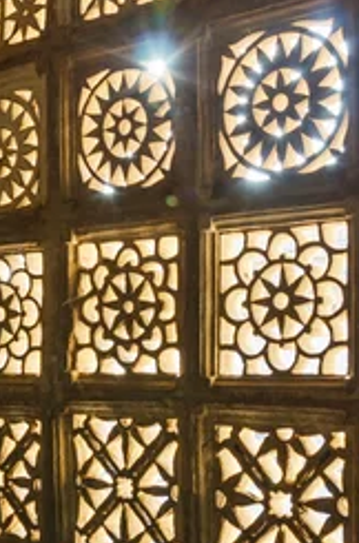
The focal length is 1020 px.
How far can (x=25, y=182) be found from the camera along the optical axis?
10.1 ft

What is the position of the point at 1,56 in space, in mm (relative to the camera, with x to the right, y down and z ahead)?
(-541, -647, 3155)

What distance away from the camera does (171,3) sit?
2842mm

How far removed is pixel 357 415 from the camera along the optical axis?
2.43 m

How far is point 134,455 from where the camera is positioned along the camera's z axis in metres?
2.80

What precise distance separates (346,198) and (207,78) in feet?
1.75

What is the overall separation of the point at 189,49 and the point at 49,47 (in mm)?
479

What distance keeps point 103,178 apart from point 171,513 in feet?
3.15

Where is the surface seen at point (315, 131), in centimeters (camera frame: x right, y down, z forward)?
(33, -34, 257)

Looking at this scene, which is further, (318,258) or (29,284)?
(29,284)

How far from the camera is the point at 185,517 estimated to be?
2671mm

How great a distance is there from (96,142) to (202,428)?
88 centimetres

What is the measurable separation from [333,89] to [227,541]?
3.85ft

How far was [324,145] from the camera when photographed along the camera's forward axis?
8.43 ft

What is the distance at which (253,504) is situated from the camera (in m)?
2.58

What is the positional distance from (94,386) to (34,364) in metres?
0.26

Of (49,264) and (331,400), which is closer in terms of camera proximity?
(331,400)

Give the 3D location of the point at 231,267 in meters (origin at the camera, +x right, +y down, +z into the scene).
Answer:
(0.14, -0.01, 2.68)

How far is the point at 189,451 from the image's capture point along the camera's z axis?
2.68 meters

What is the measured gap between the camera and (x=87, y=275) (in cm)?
293

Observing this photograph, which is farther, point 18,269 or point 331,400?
point 18,269
